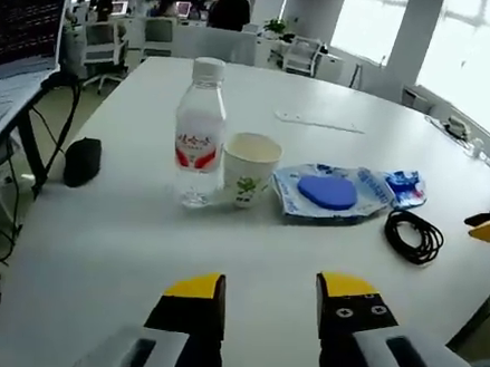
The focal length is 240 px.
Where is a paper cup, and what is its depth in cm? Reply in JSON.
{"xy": [250, 184], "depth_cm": 27.8}
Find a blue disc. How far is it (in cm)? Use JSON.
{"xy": [333, 193], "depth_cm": 36.2}
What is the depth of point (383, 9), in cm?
287.0
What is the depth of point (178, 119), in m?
0.216
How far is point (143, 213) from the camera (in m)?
0.252
